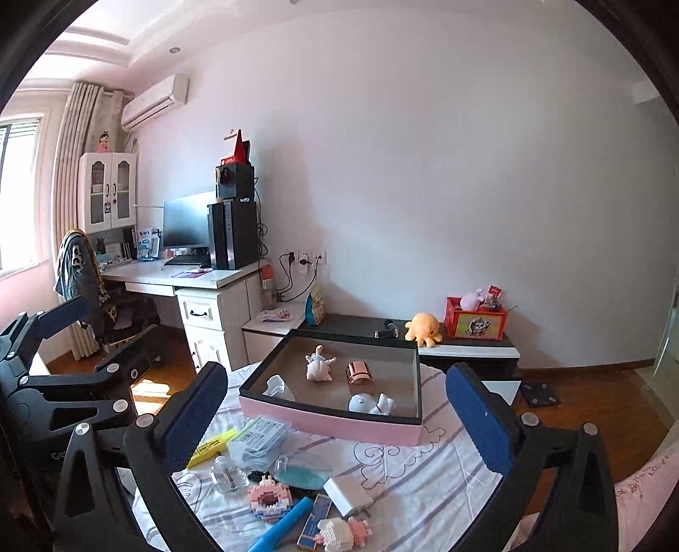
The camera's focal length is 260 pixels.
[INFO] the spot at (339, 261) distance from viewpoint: 1.53 m
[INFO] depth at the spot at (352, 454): 0.32 m
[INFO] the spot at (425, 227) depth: 1.36 m
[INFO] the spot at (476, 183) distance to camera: 1.23 m
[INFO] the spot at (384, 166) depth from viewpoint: 1.33 m
